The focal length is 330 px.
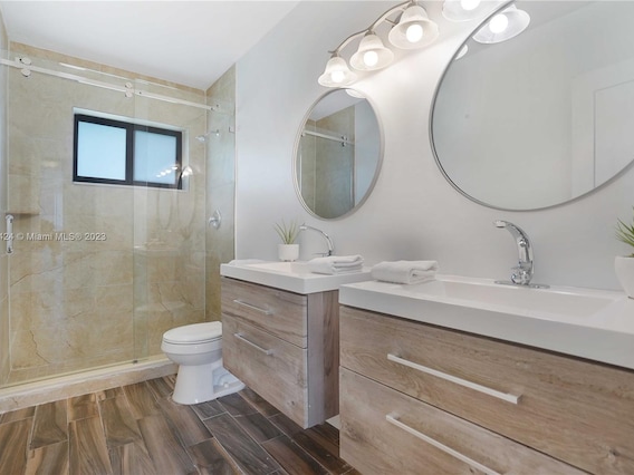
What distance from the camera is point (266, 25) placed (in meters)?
2.29

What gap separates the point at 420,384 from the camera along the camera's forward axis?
864 millimetres

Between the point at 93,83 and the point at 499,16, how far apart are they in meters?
2.75

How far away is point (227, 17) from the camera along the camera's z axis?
220 cm

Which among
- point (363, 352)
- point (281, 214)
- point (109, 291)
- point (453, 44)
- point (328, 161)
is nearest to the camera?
point (363, 352)

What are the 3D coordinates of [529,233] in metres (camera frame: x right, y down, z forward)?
(0.71, -0.01, 1.10)

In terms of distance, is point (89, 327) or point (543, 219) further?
point (89, 327)

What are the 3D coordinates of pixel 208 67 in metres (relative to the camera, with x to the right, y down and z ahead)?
(-0.93, -1.46, 2.88)

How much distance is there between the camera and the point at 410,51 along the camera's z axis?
4.72ft

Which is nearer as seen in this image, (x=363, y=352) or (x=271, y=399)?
(x=363, y=352)

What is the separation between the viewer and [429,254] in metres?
1.37

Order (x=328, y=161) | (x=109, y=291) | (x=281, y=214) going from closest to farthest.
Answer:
(x=328, y=161) < (x=281, y=214) < (x=109, y=291)

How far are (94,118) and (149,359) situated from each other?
1949 mm

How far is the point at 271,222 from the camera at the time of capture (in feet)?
7.69

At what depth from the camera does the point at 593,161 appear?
98 cm

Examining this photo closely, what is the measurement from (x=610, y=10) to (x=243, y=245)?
91.7 inches

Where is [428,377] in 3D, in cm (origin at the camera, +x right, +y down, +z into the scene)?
(28, 36, 85)

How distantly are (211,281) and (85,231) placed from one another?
1028 millimetres

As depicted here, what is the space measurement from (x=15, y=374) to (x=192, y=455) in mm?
1675

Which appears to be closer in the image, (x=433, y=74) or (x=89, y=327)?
(x=433, y=74)

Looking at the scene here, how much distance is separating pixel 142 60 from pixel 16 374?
2.51 metres

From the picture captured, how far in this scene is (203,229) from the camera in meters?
3.03

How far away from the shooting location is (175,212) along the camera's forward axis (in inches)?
113
